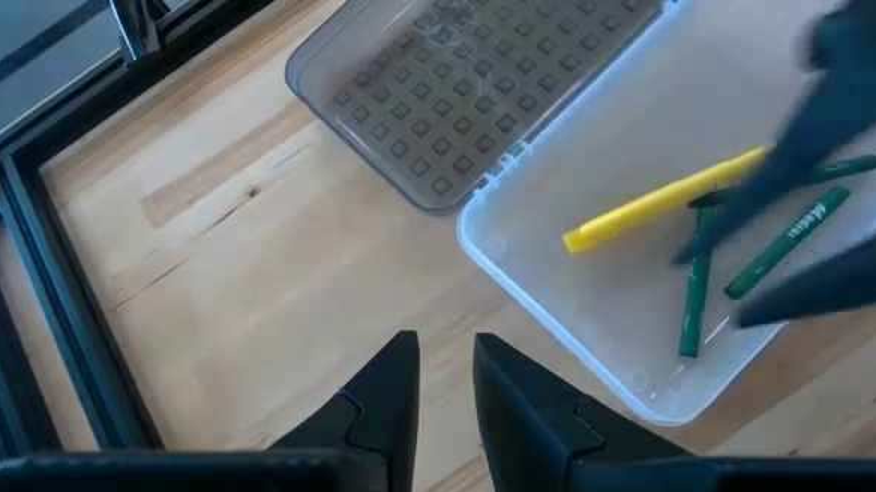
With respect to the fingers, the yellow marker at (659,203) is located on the right.
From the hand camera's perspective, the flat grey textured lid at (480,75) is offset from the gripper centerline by 6.8cm up.
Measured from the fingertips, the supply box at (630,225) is 17.2cm away.
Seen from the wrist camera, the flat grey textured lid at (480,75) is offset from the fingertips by 3.1cm to the right.
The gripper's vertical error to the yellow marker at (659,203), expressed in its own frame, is 0.7cm up.
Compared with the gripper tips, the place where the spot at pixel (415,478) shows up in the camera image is lower.
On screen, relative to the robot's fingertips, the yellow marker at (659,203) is higher.
